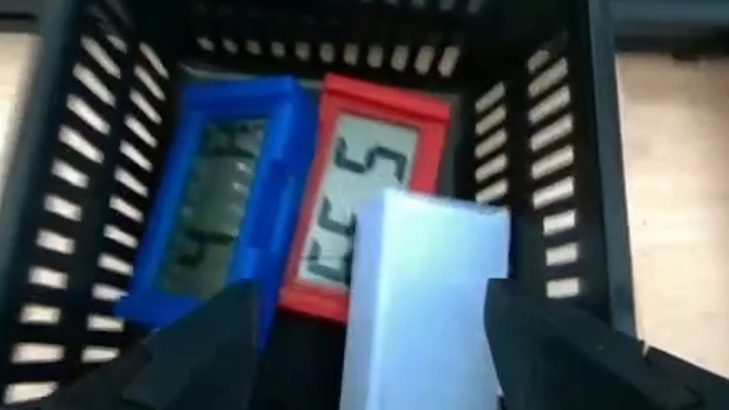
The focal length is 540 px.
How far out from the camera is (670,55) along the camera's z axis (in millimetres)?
185

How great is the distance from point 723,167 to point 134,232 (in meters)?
0.177

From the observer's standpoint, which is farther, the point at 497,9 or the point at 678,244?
the point at 678,244

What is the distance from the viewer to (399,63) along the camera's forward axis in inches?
6.21

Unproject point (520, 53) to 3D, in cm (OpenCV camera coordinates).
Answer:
(4.0, -4.0, 14.3)

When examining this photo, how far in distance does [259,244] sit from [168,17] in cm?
7.0

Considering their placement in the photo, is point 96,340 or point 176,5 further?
point 176,5

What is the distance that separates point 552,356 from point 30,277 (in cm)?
8.9

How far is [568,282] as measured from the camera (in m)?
0.114

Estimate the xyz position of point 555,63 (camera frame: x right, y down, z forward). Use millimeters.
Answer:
(44, -33, 128)

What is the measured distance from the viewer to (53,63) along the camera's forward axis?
9.5cm

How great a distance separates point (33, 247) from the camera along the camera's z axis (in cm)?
9.1

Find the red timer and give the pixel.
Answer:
(366,191)

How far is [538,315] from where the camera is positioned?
0.088m

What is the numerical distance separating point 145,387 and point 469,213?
86 mm

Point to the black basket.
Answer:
(104, 124)

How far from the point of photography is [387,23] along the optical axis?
0.473 feet

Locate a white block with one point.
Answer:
(417,340)

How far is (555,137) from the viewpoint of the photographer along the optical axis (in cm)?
12.5

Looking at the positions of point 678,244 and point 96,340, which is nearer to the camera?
point 96,340
